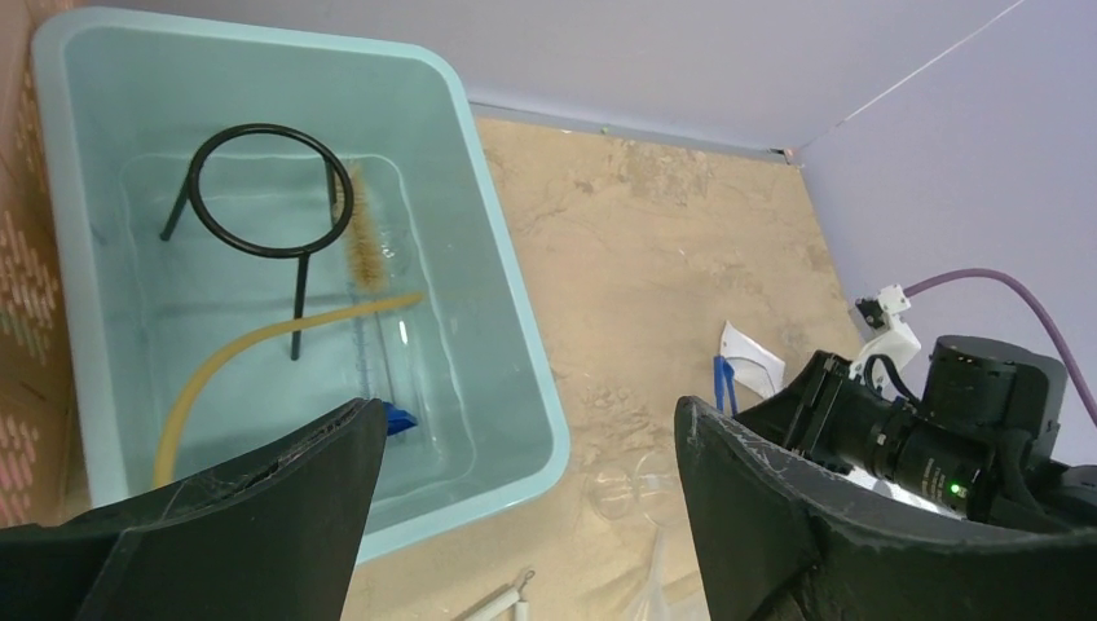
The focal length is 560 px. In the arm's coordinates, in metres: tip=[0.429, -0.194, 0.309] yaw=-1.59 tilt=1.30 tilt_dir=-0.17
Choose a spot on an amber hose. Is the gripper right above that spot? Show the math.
Amber hose: pixel (386, 304)
Spot straight below the gripper: (341, 507)
Offset right in the picture: about 0.003 m
Offset up in the picture: about 0.138 m
Picture right, in the arm's axes = (cos(yaw), sin(yaw)) = (cos(-1.59), sin(-1.59)) = (-0.019, -1.000)
Picture up, in the arm's axes = (-sin(yaw), cos(yaw)) = (1.000, -0.019)
Move = offset right * picture right + offset up * picture up = 0.003 * (-0.019, -1.000) + 0.138 * (1.000, -0.019) = (0.138, -0.006) m
Target = tip + move = (0.429, -0.194) + (0.138, -0.006) = (0.567, -0.200) m
Distance to move = sqrt(0.138^2 + (-0.006)^2) = 0.138 m
Lined up (within 0.02 m)? 0.138 >= 0.02, so no
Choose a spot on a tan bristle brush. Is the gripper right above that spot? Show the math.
Tan bristle brush: pixel (364, 245)
Spot straight below the gripper: (341, 507)
Offset right in the picture: about -0.020 m, ignoring height (the point only appears right of the landing spot because of the viewpoint)
Offset up in the picture: about 0.173 m
Picture right, in the arm's axes = (cos(yaw), sin(yaw)) = (cos(-1.59), sin(-1.59)) = (-0.019, -1.000)
Picture up, in the arm's axes = (-sin(yaw), cos(yaw)) = (1.000, -0.019)
Move = offset right * picture right + offset up * picture up = -0.020 * (-0.019, -1.000) + 0.173 * (1.000, -0.019) = (0.173, 0.017) m
Target = tip + move = (0.429, -0.194) + (0.173, 0.017) = (0.602, -0.177) m
Distance to move = sqrt(0.173^2 + 0.017^2) = 0.174 m
Lined up (within 0.02 m)? 0.174 >= 0.02, so no
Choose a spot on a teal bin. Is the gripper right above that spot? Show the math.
Teal bin: pixel (150, 80)
Spot straight below the gripper: (341, 507)
Offset right in the picture: about -0.153 m
Offset up in the picture: about 0.203 m
Picture right, in the arm's axes = (cos(yaw), sin(yaw)) = (cos(-1.59), sin(-1.59)) = (-0.019, -1.000)
Picture up, in the arm's axes = (-sin(yaw), cos(yaw)) = (1.000, -0.019)
Move = offset right * picture right + offset up * picture up = -0.153 * (-0.019, -1.000) + 0.203 * (1.000, -0.019) = (0.206, 0.149) m
Target = tip + move = (0.429, -0.194) + (0.206, 0.149) = (0.635, -0.045) m
Distance to move = sqrt(0.206^2 + 0.149^2) = 0.254 m
Lined up (within 0.02 m)? 0.254 >= 0.02, so no
